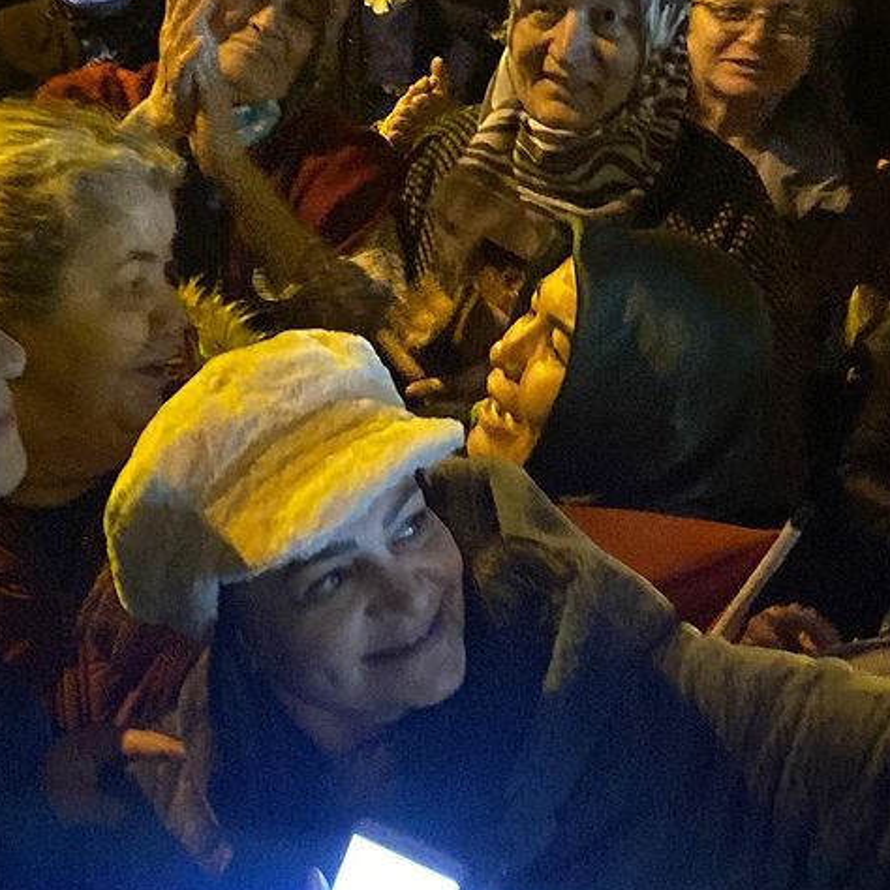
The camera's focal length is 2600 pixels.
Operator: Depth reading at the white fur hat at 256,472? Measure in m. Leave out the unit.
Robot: 1.53
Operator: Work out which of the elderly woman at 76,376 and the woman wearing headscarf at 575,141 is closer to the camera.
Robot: elderly woman
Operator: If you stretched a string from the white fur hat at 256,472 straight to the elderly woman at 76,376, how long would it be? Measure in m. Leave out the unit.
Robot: 0.42
